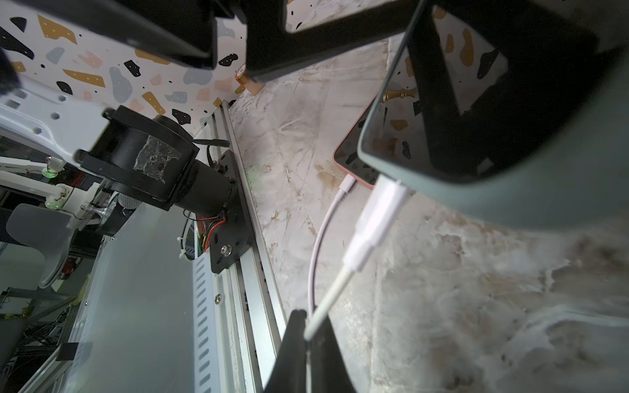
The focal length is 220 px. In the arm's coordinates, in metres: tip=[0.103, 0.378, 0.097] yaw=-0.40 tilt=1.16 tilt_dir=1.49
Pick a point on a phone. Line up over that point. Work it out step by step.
Phone: pixel (346, 159)
Where the gripper would land: (380, 333)
Error right in the image ≈ -0.005 m
Error up in the image ≈ 0.140 m
Image right, in the arm's axes = (cos(yaw), sin(yaw)) = (cos(-0.40), sin(-0.40)) = (0.921, -0.389)
Image up, in the arm's axes = (-sin(yaw), cos(yaw)) = (0.389, 0.921)
Move = error right * image right + error up * image up = -0.005 * (0.921, -0.389) + 0.140 * (0.389, 0.921) = (0.050, 0.131) m
Target = tip + move = (0.103, 0.378) + (0.050, 0.131) = (0.153, 0.509) m
Length of the move = sqrt(0.050^2 + 0.131^2) = 0.140 m
Lined up to begin with (within 0.02 m)? 0.140 >= 0.02, so no
